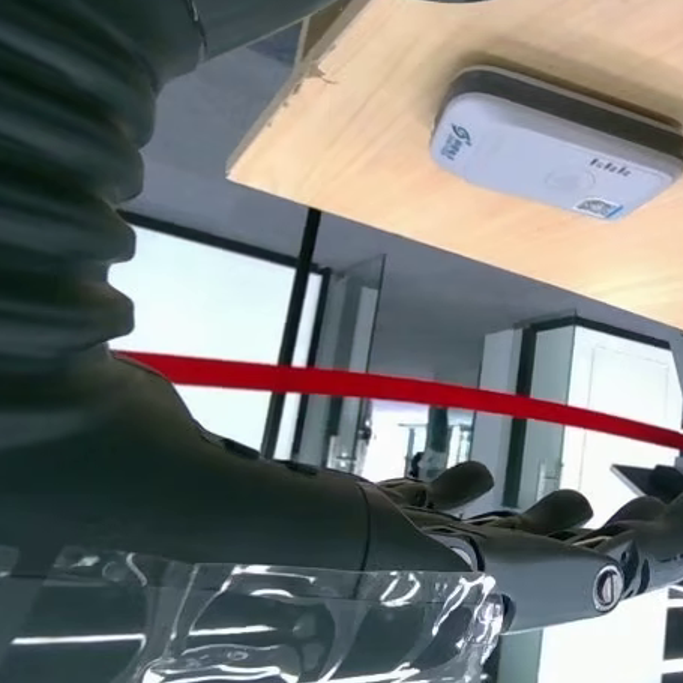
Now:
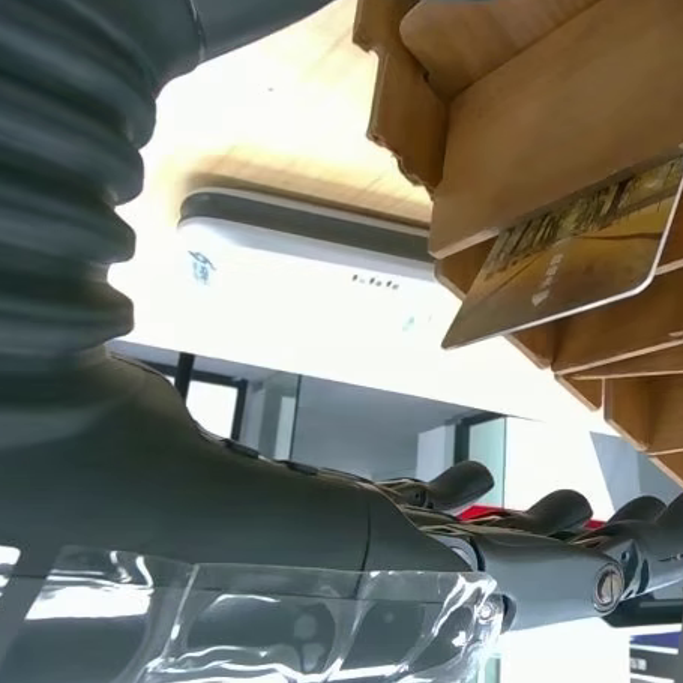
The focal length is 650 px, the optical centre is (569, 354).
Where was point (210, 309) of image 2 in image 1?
[414, 186]
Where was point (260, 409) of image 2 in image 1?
[341, 299]
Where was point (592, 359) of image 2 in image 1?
out of view
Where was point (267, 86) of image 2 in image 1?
out of view
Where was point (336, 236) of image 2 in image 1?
[588, 120]
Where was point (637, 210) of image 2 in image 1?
out of view
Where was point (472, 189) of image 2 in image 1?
out of view
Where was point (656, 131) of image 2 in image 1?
out of view
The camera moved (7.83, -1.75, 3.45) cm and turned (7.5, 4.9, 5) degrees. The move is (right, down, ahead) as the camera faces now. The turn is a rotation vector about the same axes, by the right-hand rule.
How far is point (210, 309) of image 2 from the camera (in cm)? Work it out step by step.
Same point in image 1: (414, 186)
Lens distortion: small
With the camera's turn undone = (414, 186) rotated by (-7.5, -4.9, -5) degrees = (348, 288)
Shift in x = 348 - 210 = 138 px
Pixels from centre = 348 - 569 = -221 px
Depth = (focal length × move right - pixels from centre × move ahead) / shift = (650 × 7.83 - (-221) × 3.45) / 138 = (5089.5 - (-762.45)) / 138 = 5851.95 / 138 = 42.4 cm
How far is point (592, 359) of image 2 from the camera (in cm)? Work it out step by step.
Same point in image 1: out of view, so can't triangulate
Depth ≈ 19.1 cm
